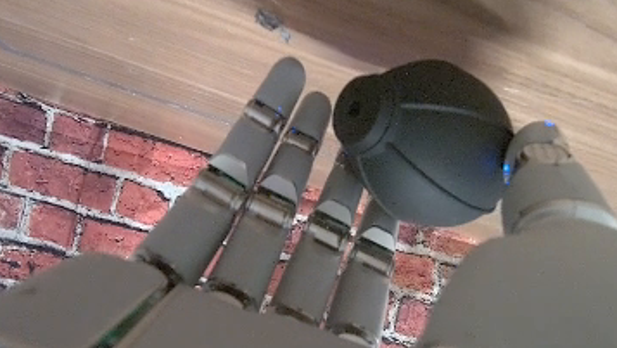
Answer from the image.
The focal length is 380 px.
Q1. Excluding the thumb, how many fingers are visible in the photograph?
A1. Four fingers

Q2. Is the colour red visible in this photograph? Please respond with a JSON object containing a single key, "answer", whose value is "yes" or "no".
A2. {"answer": "yes"}

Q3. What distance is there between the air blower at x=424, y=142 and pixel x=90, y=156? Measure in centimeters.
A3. 67 cm.

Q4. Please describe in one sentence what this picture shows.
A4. A grey robotic hand holds a dark, bulb-shaped object with a short nozzle, in front of a wood-grain surface and a red brick pattern.

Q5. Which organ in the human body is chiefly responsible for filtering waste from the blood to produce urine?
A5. The kidney

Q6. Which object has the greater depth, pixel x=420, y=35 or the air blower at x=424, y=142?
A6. Pixel x=420, y=35.

